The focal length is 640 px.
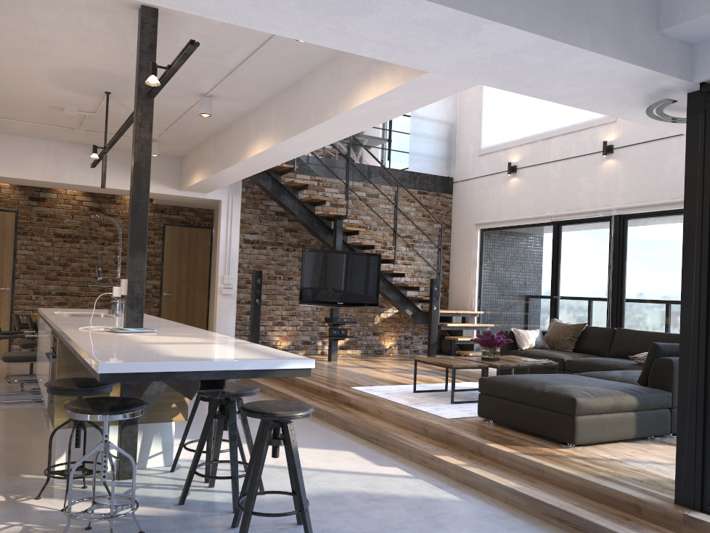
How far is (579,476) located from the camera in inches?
141

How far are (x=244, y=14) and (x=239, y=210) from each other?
662 cm

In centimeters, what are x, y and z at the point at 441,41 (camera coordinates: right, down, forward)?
(36, -94, 271)

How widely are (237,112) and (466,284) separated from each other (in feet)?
17.6

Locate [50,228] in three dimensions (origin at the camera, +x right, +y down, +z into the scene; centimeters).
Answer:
(-447, -56, 949)

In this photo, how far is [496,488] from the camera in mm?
3756

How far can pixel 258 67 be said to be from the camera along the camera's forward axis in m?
4.97

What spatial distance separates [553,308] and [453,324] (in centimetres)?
144

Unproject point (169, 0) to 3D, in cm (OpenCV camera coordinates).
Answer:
(-70, -100, 244)

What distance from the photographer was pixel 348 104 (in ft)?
14.5

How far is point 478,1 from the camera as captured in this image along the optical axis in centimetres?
246

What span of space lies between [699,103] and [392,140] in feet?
24.2

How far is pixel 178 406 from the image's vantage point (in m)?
4.21

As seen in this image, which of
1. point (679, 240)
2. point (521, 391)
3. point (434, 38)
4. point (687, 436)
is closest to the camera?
point (434, 38)

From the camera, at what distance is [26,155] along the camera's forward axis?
25.5 feet

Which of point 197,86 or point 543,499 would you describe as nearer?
point 543,499

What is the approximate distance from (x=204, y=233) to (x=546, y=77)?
821 cm

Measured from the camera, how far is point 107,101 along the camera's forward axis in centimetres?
579

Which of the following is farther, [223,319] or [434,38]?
[223,319]

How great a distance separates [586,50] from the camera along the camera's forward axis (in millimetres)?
2743

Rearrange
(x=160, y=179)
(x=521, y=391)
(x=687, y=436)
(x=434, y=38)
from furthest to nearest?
(x=160, y=179) → (x=521, y=391) → (x=687, y=436) → (x=434, y=38)

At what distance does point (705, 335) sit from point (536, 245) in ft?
20.2

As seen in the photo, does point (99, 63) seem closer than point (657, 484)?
No
